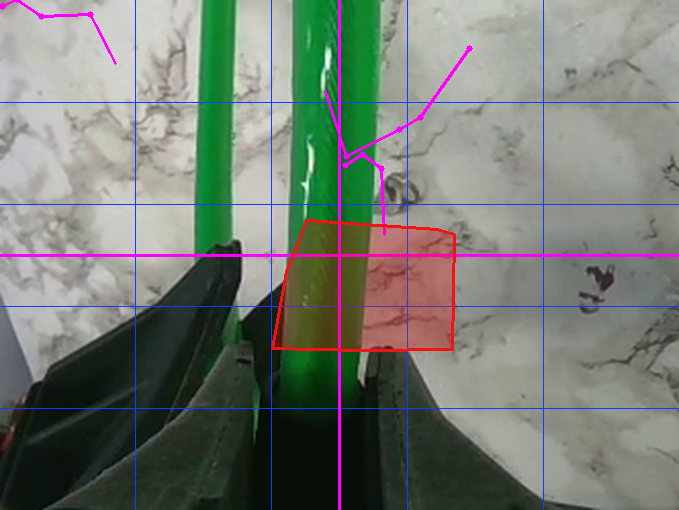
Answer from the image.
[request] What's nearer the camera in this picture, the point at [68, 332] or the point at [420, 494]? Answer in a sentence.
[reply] The point at [420, 494] is nearer the lens.
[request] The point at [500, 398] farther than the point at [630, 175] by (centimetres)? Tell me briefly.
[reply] Estimated 7.3 cm.
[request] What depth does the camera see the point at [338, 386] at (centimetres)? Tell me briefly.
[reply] About 12.4 cm from the camera.
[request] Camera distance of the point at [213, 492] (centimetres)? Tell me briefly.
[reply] Estimated at 8.4 cm.
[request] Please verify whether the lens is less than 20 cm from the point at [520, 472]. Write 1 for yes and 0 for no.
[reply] 0
